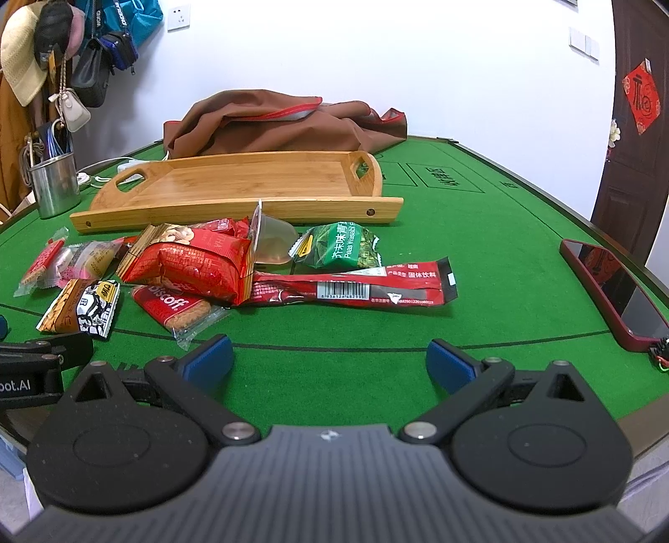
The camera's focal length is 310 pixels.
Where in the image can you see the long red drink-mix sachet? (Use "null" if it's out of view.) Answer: (356, 284)
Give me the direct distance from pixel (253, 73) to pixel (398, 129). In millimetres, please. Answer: 493
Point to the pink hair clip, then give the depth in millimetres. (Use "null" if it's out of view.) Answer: null
